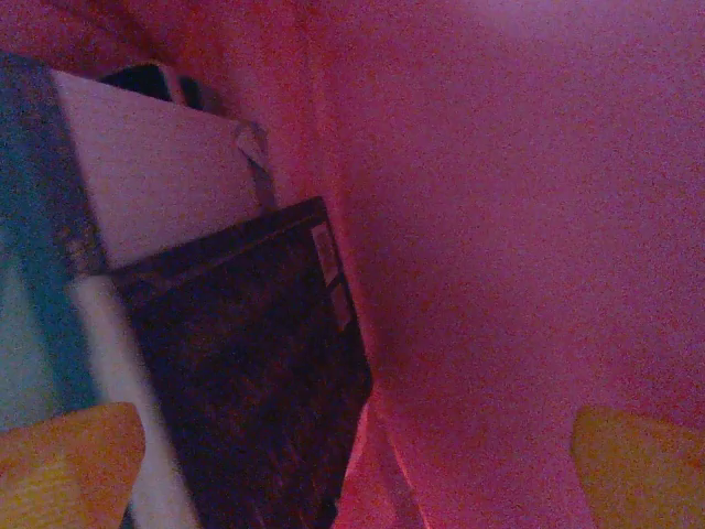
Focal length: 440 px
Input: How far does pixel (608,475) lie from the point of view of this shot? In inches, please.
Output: Around 3.2 in.
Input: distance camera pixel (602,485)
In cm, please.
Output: Around 8.5 cm.
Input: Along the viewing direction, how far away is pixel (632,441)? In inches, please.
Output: Around 3.0 in.
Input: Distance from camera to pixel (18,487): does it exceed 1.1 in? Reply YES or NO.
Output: YES.
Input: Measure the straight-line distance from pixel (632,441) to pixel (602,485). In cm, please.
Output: Around 1.5 cm.
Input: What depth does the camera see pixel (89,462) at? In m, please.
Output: Around 0.076 m.
